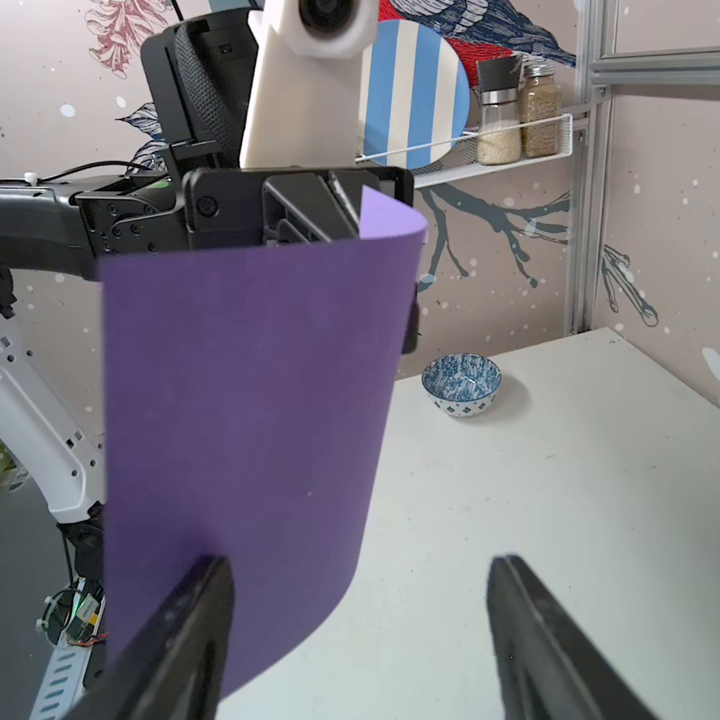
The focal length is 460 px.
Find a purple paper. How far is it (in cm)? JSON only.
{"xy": [203, 495], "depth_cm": 8.5}
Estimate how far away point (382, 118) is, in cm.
65.6
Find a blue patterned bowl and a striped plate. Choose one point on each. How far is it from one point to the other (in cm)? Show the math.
Blue patterned bowl: at (460, 379), depth ≈ 74.8 cm
Striped plate: at (415, 79), depth ≈ 66.1 cm
Gap across the image ≈ 42.3 cm
Depth gap = 74.8 − 66.1 = 8.7 cm
Distance = √(gap across the image² + depth gap²) = √(42.3² + 8.7²) = 43.2 cm
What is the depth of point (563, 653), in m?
0.067
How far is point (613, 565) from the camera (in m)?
0.478
